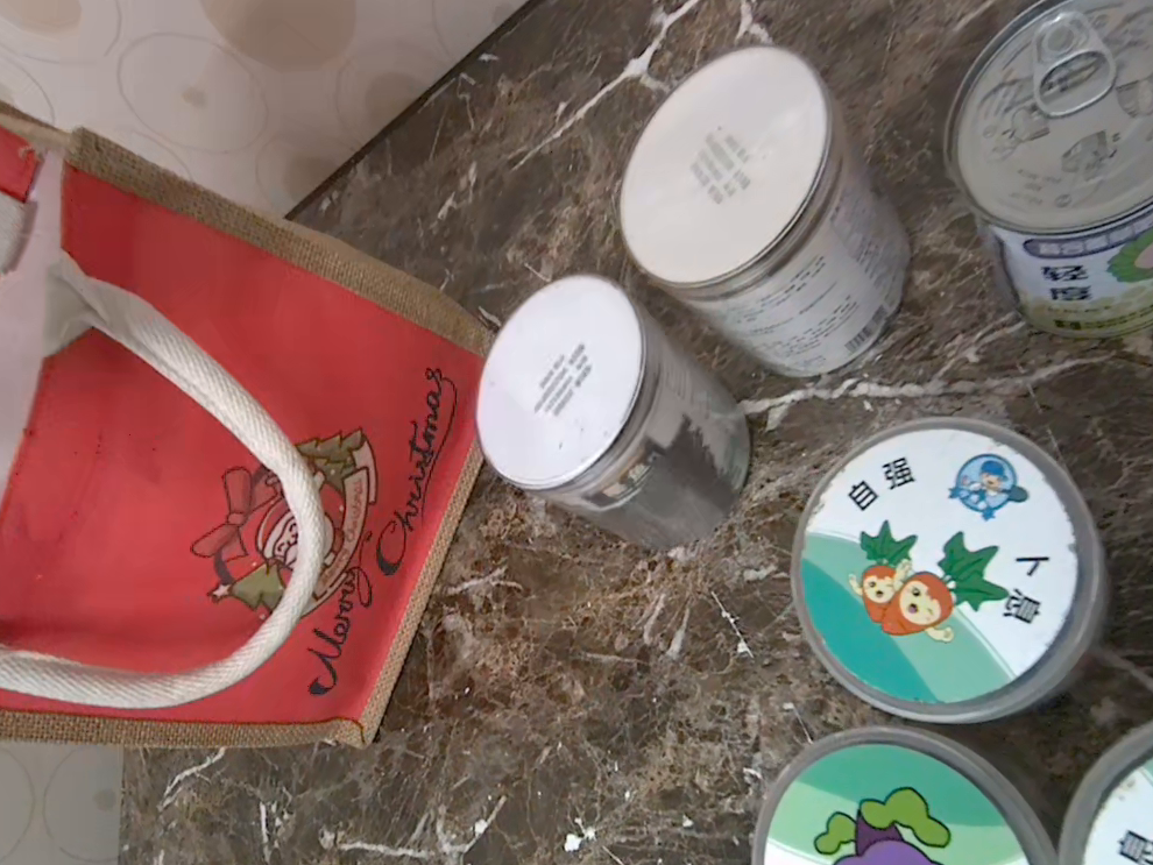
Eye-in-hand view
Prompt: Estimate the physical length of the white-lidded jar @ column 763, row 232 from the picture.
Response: ~4.8 inches

